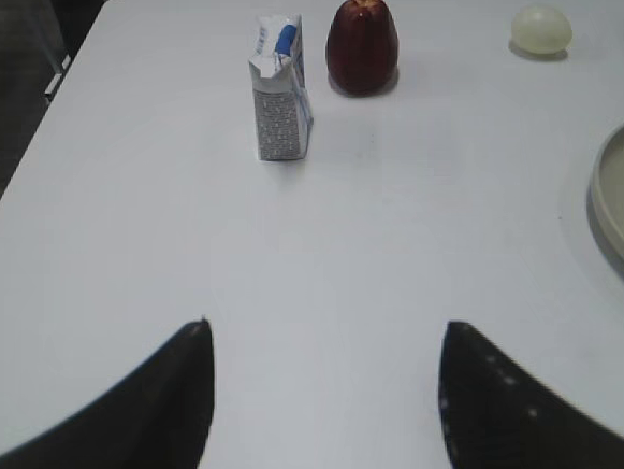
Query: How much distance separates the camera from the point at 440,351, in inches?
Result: 13.1 in
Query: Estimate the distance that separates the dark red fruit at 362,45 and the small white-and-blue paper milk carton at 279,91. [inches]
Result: 4.7 in
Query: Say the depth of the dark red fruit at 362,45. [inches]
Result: 18.4 in
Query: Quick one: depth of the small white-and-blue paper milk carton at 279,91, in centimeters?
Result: 39.4 cm
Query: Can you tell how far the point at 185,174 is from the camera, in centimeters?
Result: 44.1 cm
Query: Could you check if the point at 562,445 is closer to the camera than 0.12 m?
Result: Yes
